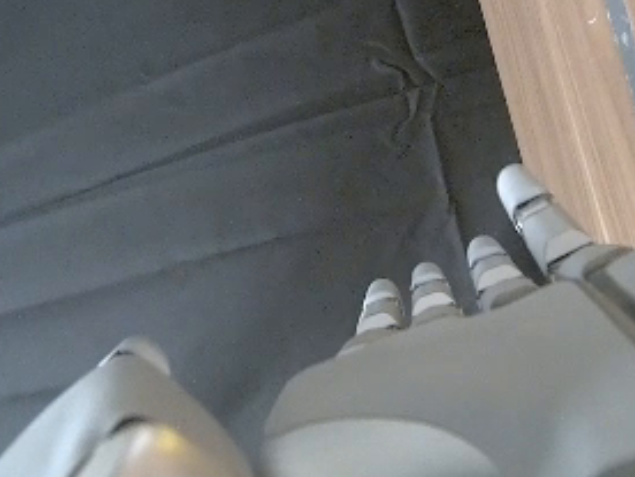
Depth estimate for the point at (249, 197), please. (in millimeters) 547 mm
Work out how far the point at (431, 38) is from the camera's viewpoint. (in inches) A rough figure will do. 20 in
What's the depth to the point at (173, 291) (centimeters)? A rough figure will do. 56 cm
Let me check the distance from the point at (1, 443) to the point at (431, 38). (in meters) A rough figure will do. 0.60 m
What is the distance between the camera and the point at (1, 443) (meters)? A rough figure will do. 0.59 m
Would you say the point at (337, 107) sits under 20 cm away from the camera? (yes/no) no
